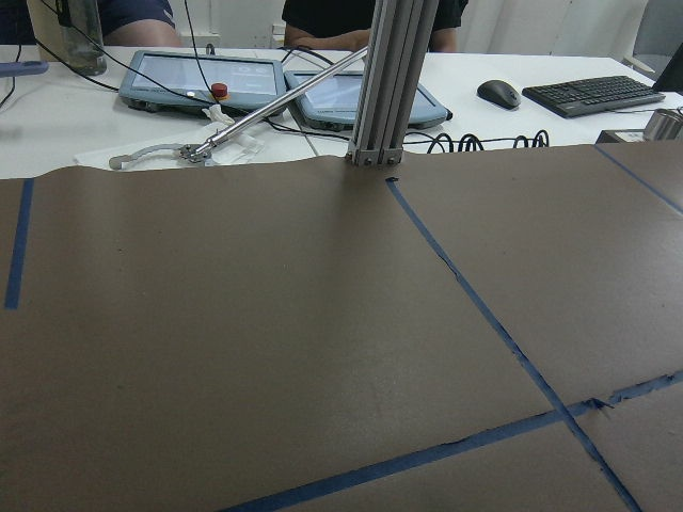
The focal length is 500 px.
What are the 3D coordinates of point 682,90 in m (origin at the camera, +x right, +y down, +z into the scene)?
(0.699, -0.347, 1.012)

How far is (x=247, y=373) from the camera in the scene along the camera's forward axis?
0.384 metres

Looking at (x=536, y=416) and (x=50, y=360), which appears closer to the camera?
(x=50, y=360)

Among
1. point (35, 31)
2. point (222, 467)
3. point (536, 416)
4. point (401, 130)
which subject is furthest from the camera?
point (35, 31)

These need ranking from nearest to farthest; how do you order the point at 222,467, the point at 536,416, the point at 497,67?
the point at 222,467 < the point at 536,416 < the point at 497,67

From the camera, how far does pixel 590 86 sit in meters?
1.280

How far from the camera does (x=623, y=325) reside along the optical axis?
48.9cm

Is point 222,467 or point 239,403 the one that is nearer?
point 222,467

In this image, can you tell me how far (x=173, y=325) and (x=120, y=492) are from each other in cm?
13.6

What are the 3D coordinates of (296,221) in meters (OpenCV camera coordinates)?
(-0.050, -0.041, 0.538)

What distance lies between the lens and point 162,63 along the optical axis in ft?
3.196

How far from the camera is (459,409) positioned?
388 millimetres

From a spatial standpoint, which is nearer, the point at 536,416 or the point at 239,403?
the point at 239,403

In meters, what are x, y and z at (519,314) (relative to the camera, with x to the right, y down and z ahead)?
(0.171, 0.053, 0.479)

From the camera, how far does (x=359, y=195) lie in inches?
23.34

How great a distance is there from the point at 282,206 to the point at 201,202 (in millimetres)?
88

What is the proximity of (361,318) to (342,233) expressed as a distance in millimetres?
122

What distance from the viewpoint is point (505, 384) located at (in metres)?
0.413

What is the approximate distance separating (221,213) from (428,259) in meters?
0.225

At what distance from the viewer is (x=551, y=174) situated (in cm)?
70.9

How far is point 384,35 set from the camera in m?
0.534

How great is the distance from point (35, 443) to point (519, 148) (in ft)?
2.294

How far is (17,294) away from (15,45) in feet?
2.718
